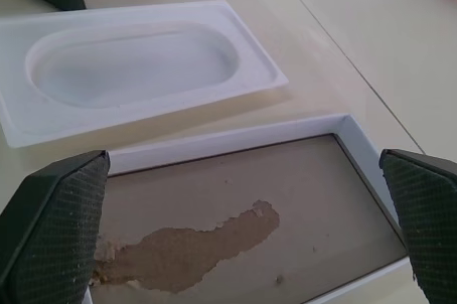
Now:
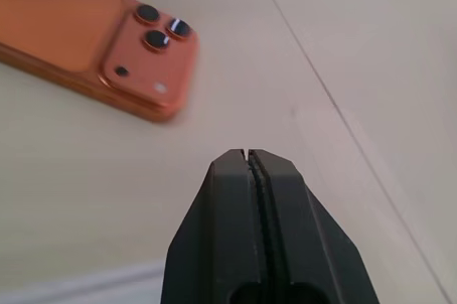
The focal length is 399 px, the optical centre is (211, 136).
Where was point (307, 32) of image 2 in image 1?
out of view
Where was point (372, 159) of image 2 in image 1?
[312, 10]
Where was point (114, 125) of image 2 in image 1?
out of view
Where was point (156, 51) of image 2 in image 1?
out of view
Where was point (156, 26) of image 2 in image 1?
out of view
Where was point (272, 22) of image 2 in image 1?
out of view
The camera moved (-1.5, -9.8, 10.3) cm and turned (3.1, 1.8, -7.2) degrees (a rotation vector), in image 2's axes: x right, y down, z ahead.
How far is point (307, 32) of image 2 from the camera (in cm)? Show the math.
Match in image 1: out of view, so can't triangulate
Depth ≈ 32.0 cm
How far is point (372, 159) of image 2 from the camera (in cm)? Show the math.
Match in image 1: (312, 10)
Lens distortion: small
With the camera's turn undone = (312, 10) rotated by (-3.1, -1.8, 7.2) degrees = (311, 47)
Parallax in y = 47 − 159 = -112 px
Pixels from centre = 47 − 136 = -89 px
Depth = (focal length × move down − pixels from centre × move ahead) ÷ parallax = (399 × (-9.8) − (-89) × 10.3) ÷ (-112) = (-3910.2 − (-916.7)) ÷ (-112) = -2993.5 ÷ (-112) = 26.7 cm
